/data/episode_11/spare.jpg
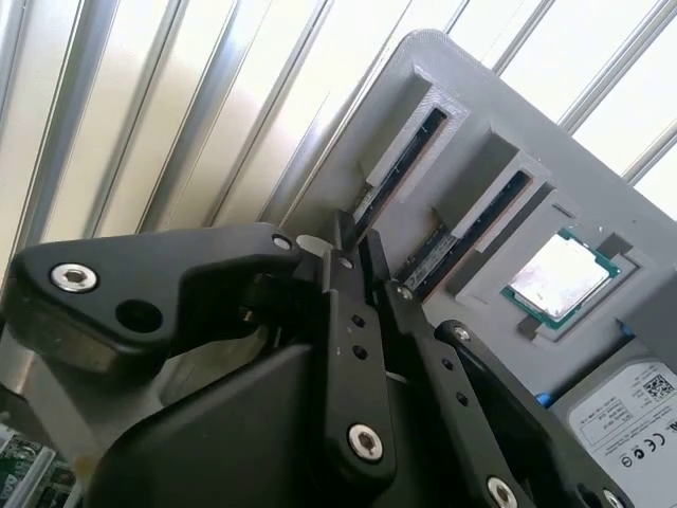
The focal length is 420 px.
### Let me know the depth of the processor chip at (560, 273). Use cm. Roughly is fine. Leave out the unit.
17

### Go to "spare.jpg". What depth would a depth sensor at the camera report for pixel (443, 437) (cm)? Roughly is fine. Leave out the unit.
7

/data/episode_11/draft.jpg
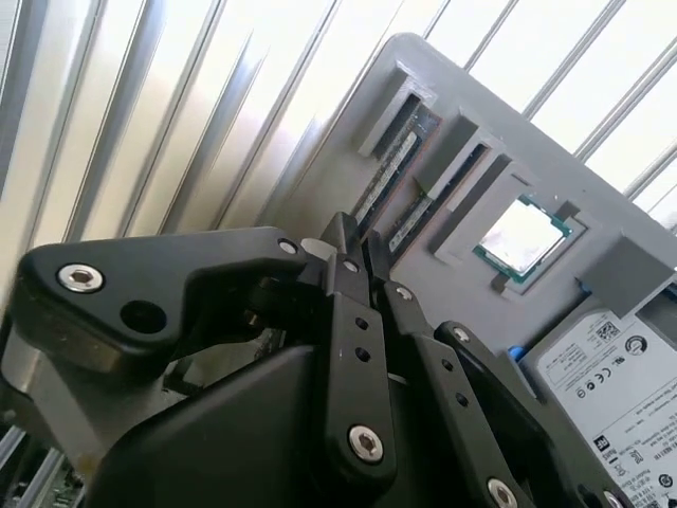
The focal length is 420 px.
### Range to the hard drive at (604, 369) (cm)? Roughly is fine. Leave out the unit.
21

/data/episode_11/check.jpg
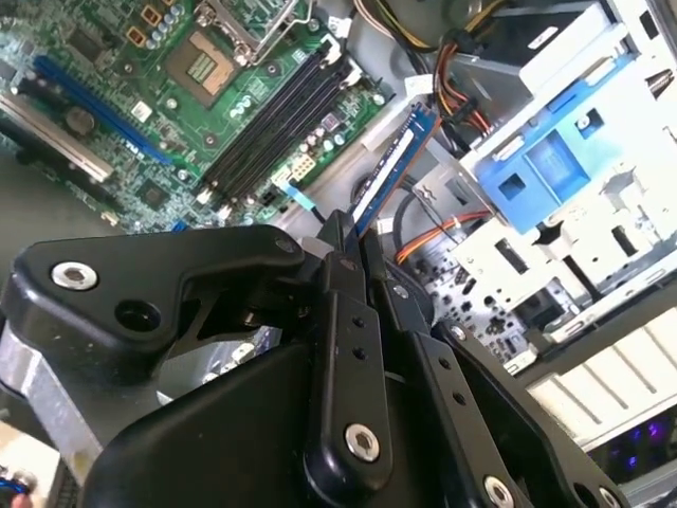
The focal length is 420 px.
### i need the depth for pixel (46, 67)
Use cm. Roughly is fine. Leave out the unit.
30

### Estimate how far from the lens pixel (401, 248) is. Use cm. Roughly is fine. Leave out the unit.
36

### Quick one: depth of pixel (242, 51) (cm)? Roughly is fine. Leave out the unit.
31

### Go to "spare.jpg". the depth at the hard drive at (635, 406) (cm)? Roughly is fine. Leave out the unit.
18

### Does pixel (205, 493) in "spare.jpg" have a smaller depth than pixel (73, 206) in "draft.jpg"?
yes

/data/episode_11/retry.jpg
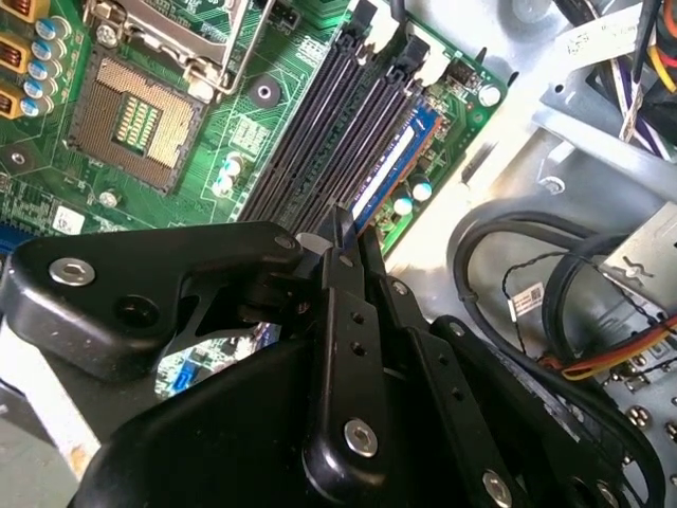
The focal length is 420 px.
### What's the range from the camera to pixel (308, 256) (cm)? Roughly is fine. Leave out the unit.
12

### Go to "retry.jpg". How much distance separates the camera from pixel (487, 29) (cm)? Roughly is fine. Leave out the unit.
16

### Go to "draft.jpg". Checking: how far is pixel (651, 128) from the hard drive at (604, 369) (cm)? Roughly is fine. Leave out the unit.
12

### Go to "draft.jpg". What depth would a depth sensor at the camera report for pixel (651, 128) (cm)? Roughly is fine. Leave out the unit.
20

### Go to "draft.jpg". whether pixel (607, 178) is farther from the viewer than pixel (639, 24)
yes

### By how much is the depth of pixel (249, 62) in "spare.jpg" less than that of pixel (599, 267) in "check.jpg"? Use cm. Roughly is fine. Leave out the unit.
10

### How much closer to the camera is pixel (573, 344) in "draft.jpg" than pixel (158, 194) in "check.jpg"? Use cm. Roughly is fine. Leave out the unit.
13

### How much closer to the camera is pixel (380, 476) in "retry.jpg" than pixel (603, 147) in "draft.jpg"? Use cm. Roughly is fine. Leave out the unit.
14

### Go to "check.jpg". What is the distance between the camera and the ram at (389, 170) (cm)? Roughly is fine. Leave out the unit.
15

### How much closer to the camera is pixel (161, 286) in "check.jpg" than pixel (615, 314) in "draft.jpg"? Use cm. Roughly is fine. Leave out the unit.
14

